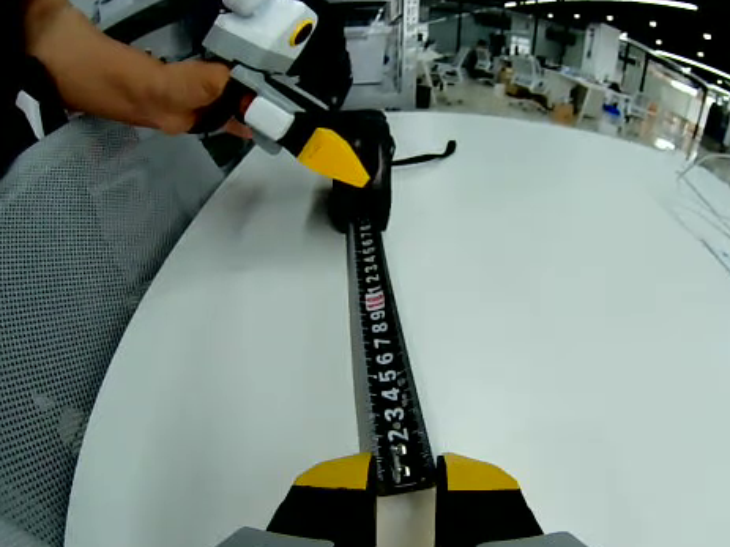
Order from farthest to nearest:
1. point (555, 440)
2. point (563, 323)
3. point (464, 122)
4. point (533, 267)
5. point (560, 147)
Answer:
point (464, 122)
point (560, 147)
point (533, 267)
point (563, 323)
point (555, 440)

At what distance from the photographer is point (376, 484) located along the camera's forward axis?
0.086 meters

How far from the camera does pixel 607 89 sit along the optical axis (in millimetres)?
3155

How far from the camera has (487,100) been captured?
3.736m

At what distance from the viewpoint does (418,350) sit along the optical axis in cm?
17.5

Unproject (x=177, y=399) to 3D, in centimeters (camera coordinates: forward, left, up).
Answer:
(15.5, 10.6, -6.7)

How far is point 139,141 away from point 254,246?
7.40 inches

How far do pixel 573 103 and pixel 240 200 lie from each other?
478.0 centimetres

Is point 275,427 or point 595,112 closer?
point 275,427

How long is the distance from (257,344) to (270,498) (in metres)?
0.089

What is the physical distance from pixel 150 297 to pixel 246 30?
0.672ft

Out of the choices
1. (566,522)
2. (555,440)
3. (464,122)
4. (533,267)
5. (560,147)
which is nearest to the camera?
(566,522)

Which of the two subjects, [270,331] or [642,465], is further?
[270,331]

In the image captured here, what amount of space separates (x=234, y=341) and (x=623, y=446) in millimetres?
224

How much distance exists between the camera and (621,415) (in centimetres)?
12.8

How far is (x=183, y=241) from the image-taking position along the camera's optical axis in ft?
0.902

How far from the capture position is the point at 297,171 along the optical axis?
14.57 inches

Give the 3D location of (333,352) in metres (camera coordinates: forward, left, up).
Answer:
(0.177, 0.018, -0.042)

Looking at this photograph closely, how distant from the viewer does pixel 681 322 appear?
16.8 cm

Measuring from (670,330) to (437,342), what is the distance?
0.593 feet

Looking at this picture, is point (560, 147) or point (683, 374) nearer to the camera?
point (683, 374)

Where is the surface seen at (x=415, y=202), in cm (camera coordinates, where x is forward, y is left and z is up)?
(29.7, -4.5, 6.5)

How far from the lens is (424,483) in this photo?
105 mm
